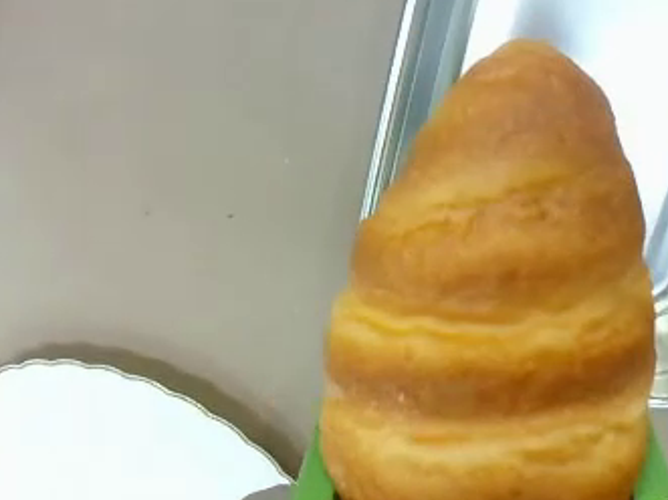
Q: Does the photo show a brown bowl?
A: No
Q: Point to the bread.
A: x=495, y=343
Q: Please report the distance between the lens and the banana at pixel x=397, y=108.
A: Not found
